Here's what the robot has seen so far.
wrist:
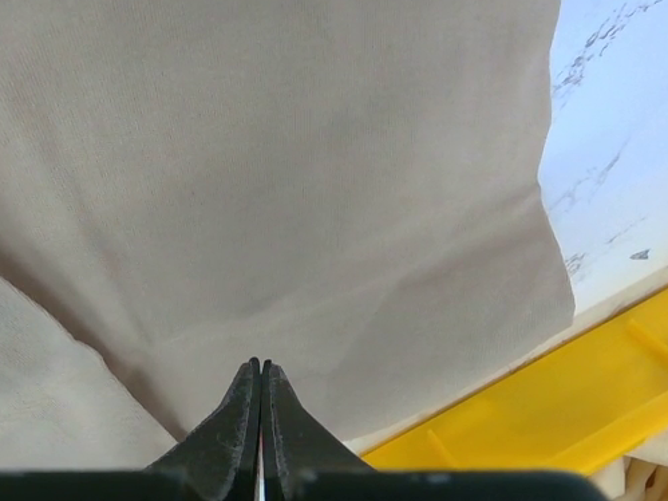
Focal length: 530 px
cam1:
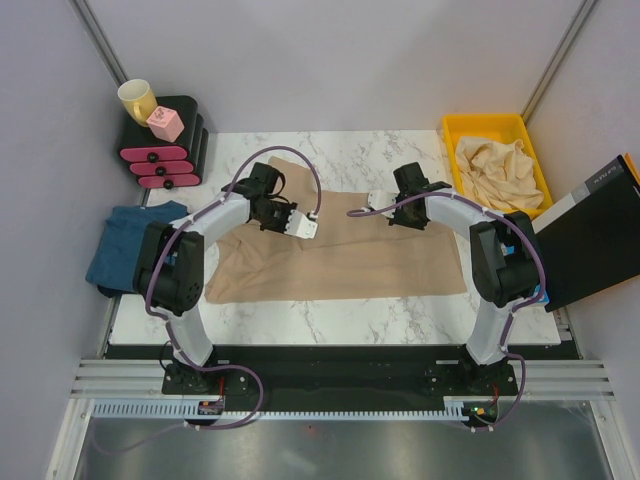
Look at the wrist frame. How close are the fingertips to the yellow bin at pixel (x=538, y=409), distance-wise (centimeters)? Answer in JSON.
{"result_cm": 17.5}
